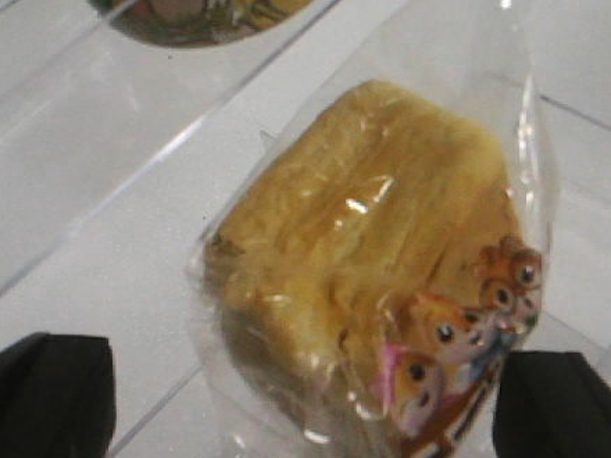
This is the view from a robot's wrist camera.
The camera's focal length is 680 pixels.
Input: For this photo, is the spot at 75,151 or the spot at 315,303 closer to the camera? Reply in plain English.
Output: I'd say the spot at 315,303.
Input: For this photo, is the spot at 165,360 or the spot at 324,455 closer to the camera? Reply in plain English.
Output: I'd say the spot at 324,455.
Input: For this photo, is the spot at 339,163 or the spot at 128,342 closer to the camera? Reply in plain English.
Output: I'd say the spot at 339,163.
